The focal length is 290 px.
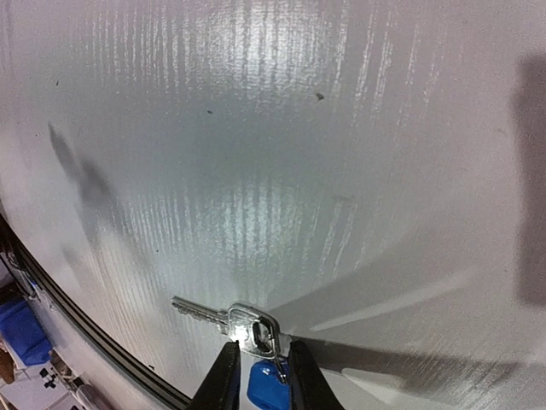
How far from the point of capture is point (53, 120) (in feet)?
0.420

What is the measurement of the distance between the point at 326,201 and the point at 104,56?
9.6 centimetres

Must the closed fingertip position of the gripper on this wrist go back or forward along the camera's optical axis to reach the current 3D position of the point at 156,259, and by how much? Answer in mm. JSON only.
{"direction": "forward", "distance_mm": 23}

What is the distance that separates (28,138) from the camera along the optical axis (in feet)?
0.524

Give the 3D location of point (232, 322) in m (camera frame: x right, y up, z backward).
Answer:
(-0.012, -0.044, -0.105)

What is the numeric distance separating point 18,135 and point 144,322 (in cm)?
18.2

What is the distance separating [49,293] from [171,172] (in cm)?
35.2

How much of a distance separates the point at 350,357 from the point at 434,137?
7.2 cm

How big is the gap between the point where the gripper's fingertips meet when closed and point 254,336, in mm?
10

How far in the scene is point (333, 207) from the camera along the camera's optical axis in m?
0.068

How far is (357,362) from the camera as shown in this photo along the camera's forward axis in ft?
0.275

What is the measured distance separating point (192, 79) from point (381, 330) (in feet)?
0.292

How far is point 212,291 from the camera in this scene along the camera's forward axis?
10.5 cm

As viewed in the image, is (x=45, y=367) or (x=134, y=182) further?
(x=45, y=367)

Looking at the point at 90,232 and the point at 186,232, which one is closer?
the point at 186,232

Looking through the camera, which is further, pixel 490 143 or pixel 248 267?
pixel 248 267

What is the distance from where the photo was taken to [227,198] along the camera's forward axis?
0.275 ft

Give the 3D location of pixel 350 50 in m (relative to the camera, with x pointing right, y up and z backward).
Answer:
(0.018, 0.032, -0.053)

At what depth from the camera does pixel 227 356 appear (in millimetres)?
80

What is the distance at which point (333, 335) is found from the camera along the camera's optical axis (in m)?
0.084

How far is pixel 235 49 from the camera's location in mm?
65

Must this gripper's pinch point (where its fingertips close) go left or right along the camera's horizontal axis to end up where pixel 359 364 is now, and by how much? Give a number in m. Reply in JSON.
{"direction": "right", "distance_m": 0.031}

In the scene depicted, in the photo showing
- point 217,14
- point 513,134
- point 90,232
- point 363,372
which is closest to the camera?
point 513,134

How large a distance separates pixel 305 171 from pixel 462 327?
2.35 inches

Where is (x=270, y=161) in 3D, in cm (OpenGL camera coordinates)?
(0.1, 1.1, -7.3)

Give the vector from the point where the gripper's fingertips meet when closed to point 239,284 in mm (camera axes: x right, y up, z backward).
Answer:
(-9, 26, -2)

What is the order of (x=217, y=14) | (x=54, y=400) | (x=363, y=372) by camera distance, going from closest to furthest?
(x=217, y=14) → (x=363, y=372) → (x=54, y=400)
